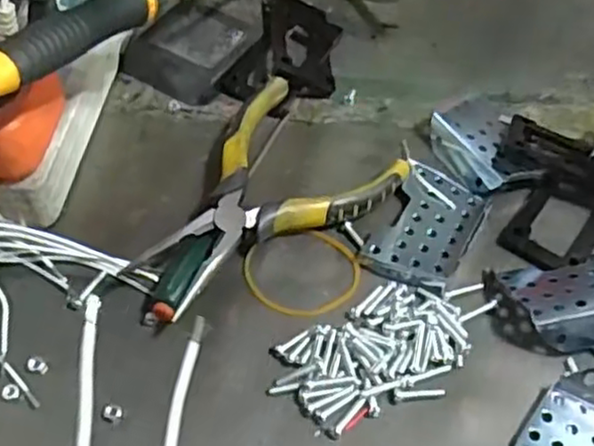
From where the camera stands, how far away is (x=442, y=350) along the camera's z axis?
0.32m

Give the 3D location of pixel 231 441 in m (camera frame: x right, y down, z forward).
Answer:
(-0.027, 0.092, 0.292)

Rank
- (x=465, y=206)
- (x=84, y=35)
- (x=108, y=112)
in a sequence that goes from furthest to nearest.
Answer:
(x=108, y=112) → (x=465, y=206) → (x=84, y=35)

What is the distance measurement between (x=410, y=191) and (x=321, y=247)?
2.31 inches

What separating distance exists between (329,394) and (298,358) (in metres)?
0.02

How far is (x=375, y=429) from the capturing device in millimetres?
298

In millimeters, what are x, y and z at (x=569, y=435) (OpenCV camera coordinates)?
(116, 91, 294)

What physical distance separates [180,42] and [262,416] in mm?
240

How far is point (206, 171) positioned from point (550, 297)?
0.19 m

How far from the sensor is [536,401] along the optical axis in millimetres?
306

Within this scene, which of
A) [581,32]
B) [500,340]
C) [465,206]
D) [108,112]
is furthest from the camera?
[581,32]

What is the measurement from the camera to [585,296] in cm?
31.9

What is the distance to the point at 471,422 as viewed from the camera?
0.30m

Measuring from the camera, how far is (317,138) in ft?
1.31

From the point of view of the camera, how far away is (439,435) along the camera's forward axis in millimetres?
296

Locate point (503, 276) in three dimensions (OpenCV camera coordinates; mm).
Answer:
(103, 27, 344)

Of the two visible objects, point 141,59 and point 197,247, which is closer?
point 197,247

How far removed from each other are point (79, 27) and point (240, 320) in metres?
0.15

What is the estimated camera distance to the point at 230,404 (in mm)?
301

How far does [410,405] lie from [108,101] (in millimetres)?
247

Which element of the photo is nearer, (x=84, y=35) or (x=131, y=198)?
(x=84, y=35)

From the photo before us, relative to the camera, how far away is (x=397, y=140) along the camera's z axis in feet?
1.31
